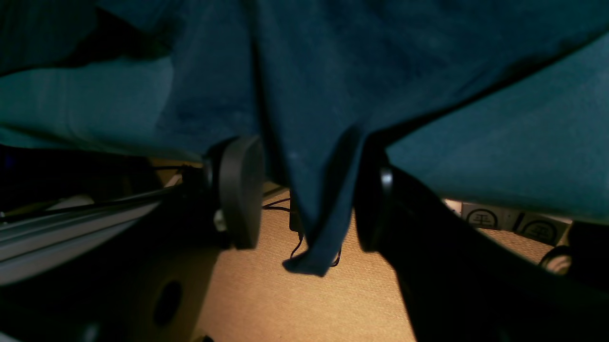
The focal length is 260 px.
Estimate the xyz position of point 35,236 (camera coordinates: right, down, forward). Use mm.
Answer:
(-213, 51, 203)

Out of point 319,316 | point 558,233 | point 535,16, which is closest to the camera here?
point 535,16

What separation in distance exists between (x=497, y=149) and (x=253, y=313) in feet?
4.218

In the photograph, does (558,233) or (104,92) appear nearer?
(104,92)

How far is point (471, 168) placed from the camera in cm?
9.9

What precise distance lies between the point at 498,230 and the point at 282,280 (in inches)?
30.57

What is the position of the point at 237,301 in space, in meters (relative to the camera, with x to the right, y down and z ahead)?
(-0.312, 0.601, 1.201)

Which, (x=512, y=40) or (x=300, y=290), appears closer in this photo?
(x=512, y=40)

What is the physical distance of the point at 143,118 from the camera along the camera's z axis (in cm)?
16.5

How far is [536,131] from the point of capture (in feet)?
0.293

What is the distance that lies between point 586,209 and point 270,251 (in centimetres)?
107.7

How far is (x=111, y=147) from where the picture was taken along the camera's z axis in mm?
201

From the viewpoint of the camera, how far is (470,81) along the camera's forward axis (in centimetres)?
8.9

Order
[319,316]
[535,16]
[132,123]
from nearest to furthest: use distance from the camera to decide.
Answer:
[535,16] < [132,123] < [319,316]

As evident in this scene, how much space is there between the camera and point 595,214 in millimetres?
88

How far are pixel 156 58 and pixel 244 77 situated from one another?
0.254ft

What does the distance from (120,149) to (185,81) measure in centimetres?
11.1

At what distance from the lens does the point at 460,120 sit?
0.096 m

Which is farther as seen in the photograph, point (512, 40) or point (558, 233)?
point (558, 233)

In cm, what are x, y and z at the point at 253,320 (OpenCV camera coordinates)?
(-23.2, 67.4, 117.1)

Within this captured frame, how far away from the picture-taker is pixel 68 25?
0.591 ft

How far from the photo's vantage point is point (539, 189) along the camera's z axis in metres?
0.092

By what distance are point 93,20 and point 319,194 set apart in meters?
0.192
